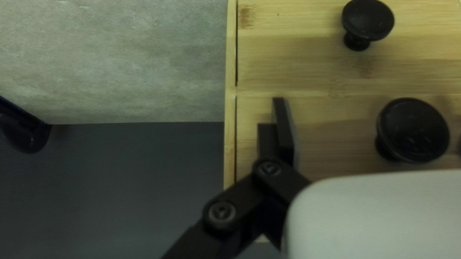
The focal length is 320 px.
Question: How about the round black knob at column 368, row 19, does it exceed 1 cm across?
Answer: yes

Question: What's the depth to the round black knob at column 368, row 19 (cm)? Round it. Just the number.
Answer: 19

